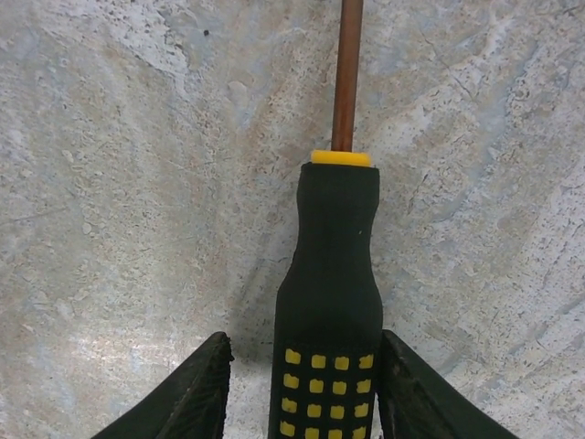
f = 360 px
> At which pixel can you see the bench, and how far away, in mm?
The camera can't see the bench from here.
